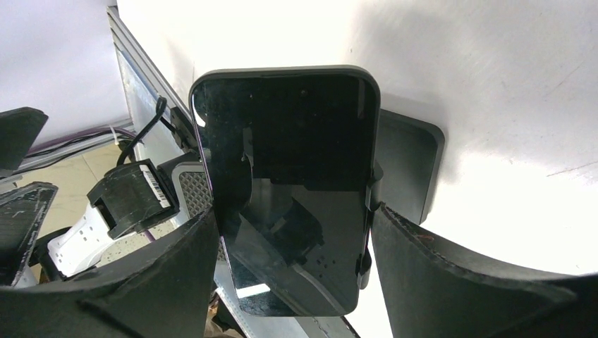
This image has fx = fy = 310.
Going by depth from the camera, is pixel <275, 41> the nearer one relative to pixel <493, 97>? Return a boolean. -> false
How far does pixel <204, 100> lie from the point of view of this shot (cm)? A rough figure will do. Don't use digits. -> eleven centimetres
What's the as-the-crow-flies distance from pixel <204, 100> to pixel <563, 201> (cm)? A rough figure will do. Don't use digits. -> sixteen centimetres
camera distance: pixel <277, 20> less than pixel <417, 249>? Return a boolean. -> false
